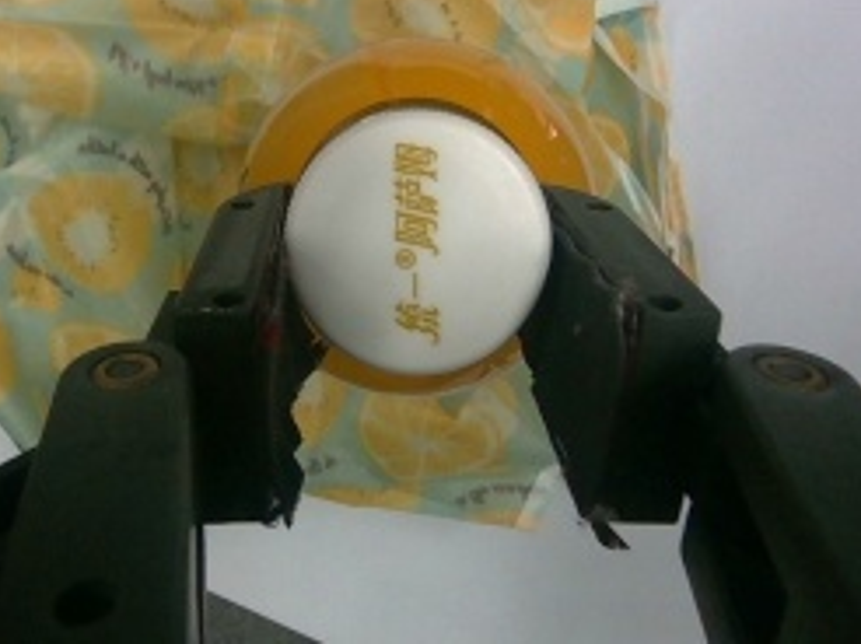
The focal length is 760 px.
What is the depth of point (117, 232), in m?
0.273
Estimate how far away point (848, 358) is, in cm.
30.1
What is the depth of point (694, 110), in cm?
30.3
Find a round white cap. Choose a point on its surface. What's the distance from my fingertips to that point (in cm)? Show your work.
Where the fingertips would meet: at (411, 268), depth ≈ 11.2 cm
Round white cap: at (418, 264), depth ≈ 9.0 cm
Forward = object depth - fingertip depth = 9.0 - 11.2 = -2.2 cm
Right of the fingertips ≈ -0.1 cm
Down from the fingertips ≈ -0.2 cm
Distance = √(forward² + right² + down²) = √((-2.2)² + (-0.1)² + (-0.2)²) = 2.2 cm
